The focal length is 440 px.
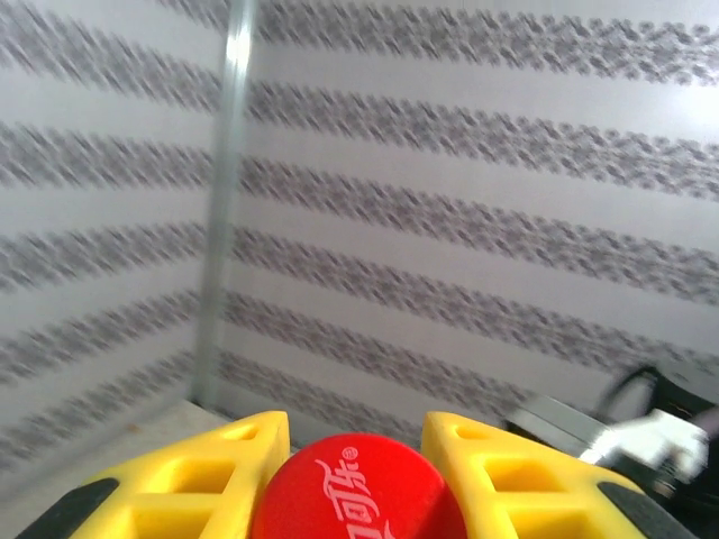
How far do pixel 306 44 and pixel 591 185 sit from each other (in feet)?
1.663

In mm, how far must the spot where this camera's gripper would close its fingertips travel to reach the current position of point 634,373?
229

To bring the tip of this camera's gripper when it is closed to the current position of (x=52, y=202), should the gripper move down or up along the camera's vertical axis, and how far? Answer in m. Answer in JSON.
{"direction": "up", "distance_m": 0.127}

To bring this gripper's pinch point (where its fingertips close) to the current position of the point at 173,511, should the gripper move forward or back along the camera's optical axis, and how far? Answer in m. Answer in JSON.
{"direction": "back", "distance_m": 0.038}

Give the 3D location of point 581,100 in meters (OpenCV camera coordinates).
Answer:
(0.316, -0.238, 0.603)

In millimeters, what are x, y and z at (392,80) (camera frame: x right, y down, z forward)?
(64, -306, 698)

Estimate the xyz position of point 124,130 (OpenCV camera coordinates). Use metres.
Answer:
(-0.335, -0.209, 0.644)

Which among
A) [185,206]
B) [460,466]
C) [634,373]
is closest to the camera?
[460,466]

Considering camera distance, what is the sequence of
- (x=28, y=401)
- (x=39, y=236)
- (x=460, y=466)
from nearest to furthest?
1. (x=460, y=466)
2. (x=39, y=236)
3. (x=28, y=401)

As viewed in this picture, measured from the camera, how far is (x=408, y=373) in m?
0.775

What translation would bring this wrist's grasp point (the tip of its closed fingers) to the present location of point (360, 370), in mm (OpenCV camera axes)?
(14, 143, 718)

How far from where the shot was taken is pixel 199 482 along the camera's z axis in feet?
0.219

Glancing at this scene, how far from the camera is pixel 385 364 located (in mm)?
789

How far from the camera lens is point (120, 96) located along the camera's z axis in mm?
624

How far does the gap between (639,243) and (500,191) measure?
0.661 ft

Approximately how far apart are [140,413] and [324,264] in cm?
44.8

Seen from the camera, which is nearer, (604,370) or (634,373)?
(634,373)

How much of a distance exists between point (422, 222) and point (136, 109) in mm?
470

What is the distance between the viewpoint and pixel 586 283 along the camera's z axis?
0.641 m

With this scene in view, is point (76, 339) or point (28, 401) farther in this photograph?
point (76, 339)

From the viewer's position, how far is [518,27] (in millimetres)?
617

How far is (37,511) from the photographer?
1.967ft

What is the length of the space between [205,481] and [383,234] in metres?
0.693

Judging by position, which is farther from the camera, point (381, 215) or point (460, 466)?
point (381, 215)

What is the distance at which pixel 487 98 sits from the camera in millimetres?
649

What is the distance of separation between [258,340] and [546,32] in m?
0.715

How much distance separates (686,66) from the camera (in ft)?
1.816
